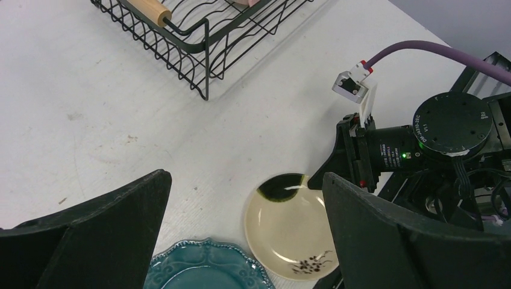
With sorted(objs, key=lambda o: o.x), would the dish rack @ 175,27 appear before or after a detection at the image's centre column?
before
If you stood behind the camera looking the way it points, which hand would be on the side of the dish rack @ 175,27: right or left?
left
